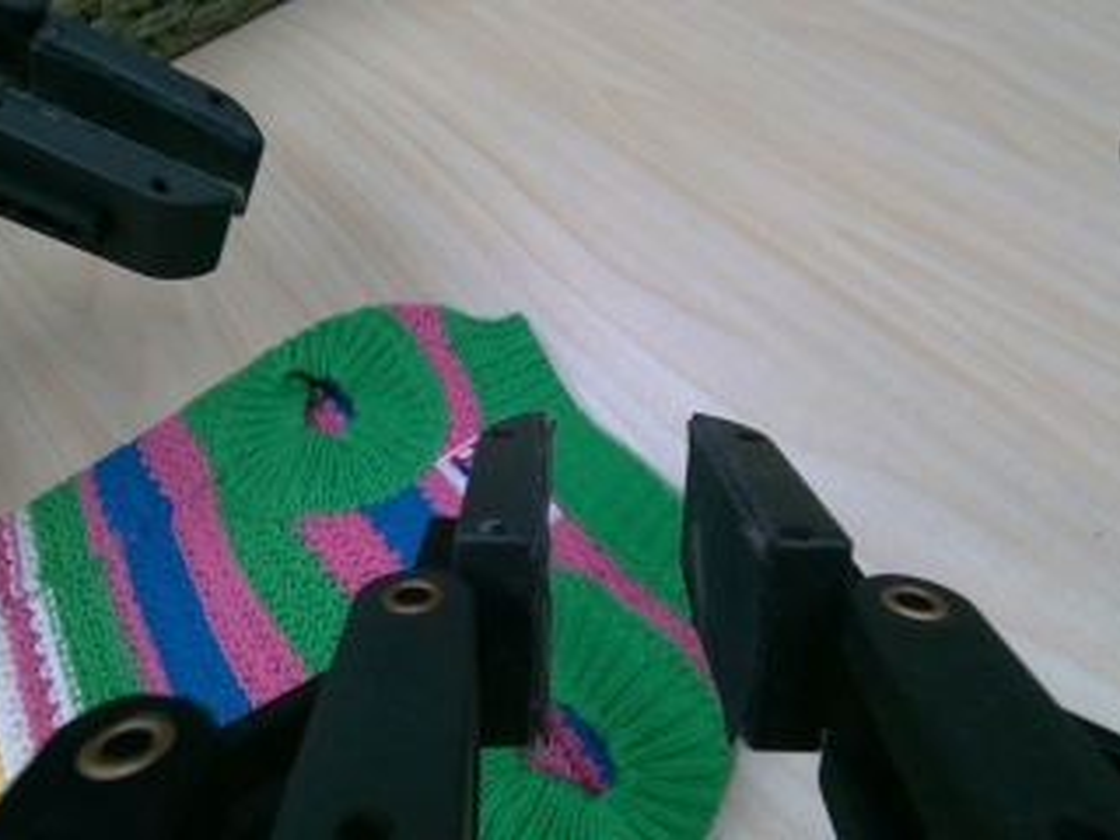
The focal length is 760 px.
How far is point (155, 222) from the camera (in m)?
0.13
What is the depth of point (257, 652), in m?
0.17
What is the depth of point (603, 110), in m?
0.26
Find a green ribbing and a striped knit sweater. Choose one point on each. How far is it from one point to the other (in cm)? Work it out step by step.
Green ribbing: pixel (71, 568), depth ~ 19.2 cm
Striped knit sweater: pixel (162, 582), depth ~ 18.6 cm
Offset across the image ~ 2.6 cm
Depth offset = 19.2 - 18.6 = 0.6 cm
Distance = sqrt(offset across the image**2 + depth offset**2) = sqrt(2.6**2 + 0.6**2) = 2.7 cm
